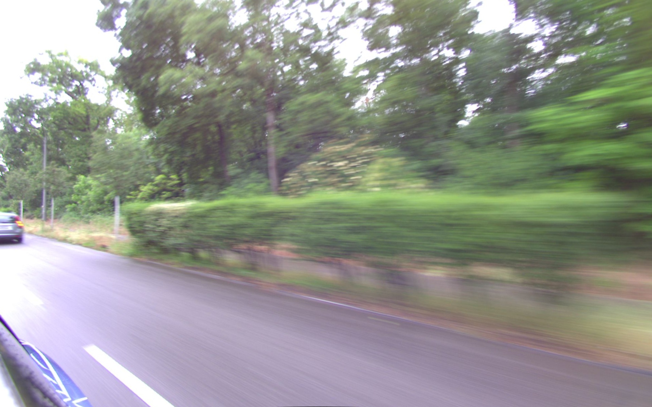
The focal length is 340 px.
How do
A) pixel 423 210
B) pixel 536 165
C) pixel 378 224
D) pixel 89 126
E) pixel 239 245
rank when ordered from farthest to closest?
1. pixel 89 126
2. pixel 536 165
3. pixel 239 245
4. pixel 378 224
5. pixel 423 210

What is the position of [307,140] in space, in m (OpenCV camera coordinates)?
(-0.55, -2.54, 14.30)

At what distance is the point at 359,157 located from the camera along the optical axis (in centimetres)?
1403

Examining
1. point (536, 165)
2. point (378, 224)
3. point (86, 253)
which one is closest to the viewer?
point (378, 224)

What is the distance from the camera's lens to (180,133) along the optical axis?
19.0 meters

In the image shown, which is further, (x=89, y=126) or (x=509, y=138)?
(x=89, y=126)

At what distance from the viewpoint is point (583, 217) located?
349 centimetres

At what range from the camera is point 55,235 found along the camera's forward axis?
18.7 meters

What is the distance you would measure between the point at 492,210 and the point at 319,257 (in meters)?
8.20

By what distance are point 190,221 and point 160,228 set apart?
5.59 ft

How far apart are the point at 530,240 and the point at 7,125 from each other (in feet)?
212

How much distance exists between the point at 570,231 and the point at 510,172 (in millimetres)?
6854

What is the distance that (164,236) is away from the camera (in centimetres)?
1010

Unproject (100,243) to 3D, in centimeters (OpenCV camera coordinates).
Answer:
(-962, 172, 1476)

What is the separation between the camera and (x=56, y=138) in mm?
51882

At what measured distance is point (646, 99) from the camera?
708cm

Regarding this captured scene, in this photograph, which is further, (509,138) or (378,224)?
(509,138)

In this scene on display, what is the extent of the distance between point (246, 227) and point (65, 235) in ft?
51.0

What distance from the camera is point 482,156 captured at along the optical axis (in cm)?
1202

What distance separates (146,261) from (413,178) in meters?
9.83

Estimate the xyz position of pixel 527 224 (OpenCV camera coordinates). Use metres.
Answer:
(2.36, 0.24, 3.87)

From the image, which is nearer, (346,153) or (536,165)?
(536,165)

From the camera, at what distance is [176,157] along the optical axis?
62.8 feet
